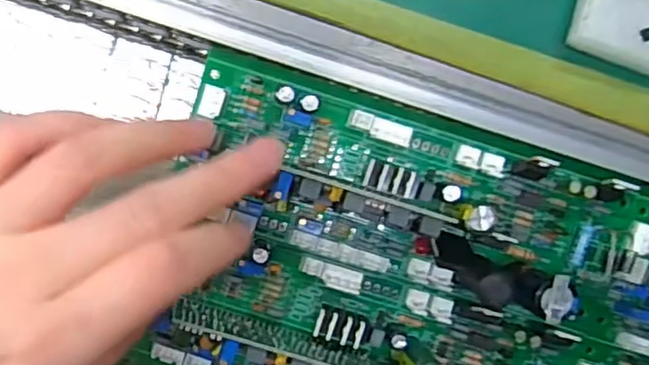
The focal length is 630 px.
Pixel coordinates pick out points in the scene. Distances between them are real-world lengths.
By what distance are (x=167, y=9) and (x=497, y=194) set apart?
0.148 meters

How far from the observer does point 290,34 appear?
0.238m

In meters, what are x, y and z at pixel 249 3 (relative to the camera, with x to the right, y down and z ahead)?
(-0.029, -0.066, 0.233)

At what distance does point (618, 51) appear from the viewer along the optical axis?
24.6 centimetres

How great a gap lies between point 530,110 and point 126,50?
0.659 feet

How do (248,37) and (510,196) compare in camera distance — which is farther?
(510,196)

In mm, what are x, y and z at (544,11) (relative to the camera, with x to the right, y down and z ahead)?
(77, -62, 249)

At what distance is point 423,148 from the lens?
26.2 centimetres

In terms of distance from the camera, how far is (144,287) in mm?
154

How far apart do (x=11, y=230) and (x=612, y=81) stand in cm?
21.4

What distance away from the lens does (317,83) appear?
253 mm

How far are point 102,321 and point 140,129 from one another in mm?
55

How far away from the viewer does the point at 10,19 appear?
31.1cm

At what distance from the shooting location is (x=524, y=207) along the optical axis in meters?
0.268

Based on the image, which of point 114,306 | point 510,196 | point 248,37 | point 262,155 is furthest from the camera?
point 510,196

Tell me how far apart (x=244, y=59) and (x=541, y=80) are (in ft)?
0.356

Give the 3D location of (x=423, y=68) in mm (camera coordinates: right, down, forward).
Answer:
(35, -43, 248)

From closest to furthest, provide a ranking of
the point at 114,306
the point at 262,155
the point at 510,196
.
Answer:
the point at 114,306, the point at 262,155, the point at 510,196

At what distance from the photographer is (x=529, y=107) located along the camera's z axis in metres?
0.257

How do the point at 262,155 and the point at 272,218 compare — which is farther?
the point at 272,218

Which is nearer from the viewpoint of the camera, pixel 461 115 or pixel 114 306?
pixel 114 306

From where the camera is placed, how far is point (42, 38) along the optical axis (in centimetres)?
31.6
